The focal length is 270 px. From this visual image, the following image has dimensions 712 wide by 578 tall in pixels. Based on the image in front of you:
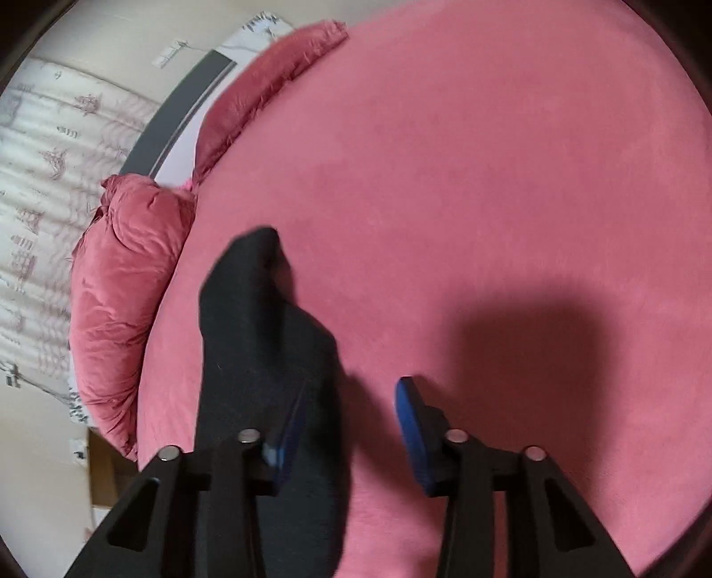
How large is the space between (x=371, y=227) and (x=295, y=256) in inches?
3.29

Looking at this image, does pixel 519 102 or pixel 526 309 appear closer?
pixel 526 309

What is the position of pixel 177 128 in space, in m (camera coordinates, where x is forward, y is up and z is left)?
(0.965, 0.930, 0.894)

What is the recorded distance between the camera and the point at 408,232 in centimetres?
17.0

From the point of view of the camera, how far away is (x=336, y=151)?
25.7 centimetres

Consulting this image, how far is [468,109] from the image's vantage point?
0.162 metres

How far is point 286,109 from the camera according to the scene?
1.498ft

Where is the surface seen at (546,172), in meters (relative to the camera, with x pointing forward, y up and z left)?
(0.116, 0.081, -0.115)

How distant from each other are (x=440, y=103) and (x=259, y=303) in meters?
0.232

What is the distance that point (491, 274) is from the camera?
12.8cm

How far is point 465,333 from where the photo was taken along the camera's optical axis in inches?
5.09

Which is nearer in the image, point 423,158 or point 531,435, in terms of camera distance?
point 531,435

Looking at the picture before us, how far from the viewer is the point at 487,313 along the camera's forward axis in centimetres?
12.4

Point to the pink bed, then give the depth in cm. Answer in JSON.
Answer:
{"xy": [490, 178], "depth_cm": 14.0}

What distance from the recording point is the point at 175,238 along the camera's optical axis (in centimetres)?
59.5

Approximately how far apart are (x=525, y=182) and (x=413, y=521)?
7.95 inches

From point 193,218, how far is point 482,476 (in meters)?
0.806

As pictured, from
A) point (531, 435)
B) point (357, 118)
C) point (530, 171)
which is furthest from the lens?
point (357, 118)
